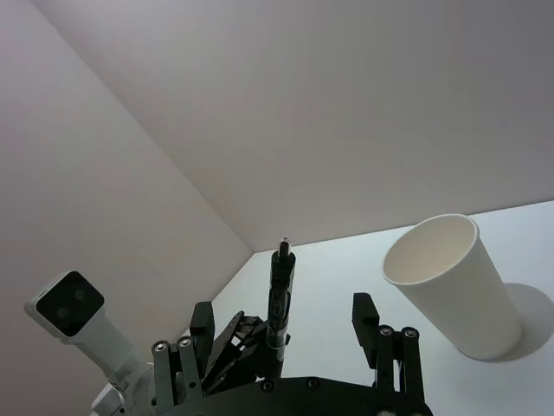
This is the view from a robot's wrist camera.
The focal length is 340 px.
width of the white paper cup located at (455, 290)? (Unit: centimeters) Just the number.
7.1
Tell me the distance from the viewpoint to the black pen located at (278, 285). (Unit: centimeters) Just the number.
16.6
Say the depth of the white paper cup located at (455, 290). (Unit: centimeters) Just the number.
26.6
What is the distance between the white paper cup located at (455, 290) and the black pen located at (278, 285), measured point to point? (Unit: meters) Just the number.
0.175
